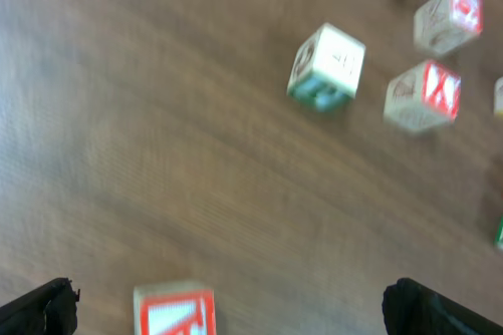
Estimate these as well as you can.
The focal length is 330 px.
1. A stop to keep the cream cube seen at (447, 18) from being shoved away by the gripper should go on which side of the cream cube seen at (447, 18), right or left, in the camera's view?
right
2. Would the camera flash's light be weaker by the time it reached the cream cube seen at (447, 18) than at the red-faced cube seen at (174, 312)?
yes
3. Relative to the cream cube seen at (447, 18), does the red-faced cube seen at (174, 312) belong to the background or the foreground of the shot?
the foreground
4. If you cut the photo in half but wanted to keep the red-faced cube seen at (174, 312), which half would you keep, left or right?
left
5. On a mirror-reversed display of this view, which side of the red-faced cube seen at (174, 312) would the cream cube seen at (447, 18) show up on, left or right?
left
